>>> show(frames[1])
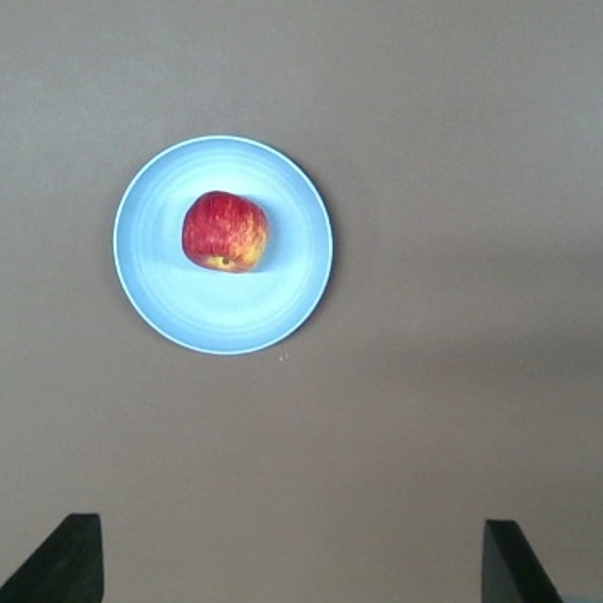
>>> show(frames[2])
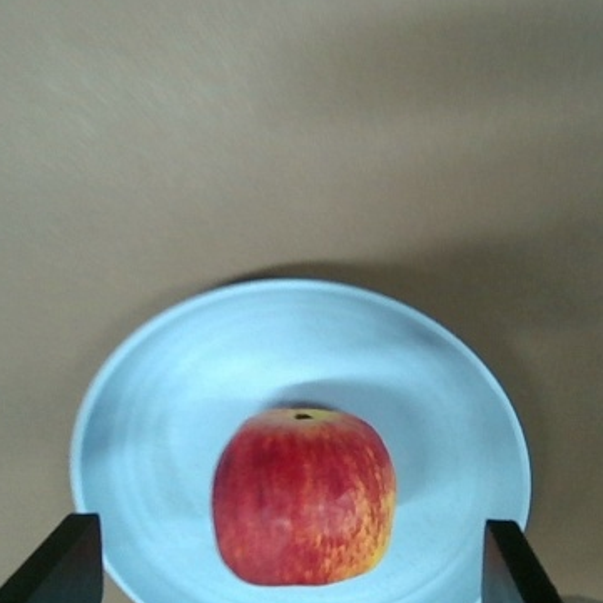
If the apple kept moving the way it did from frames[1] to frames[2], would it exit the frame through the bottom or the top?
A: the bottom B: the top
A: the bottom
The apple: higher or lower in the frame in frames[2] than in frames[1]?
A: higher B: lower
B: lower
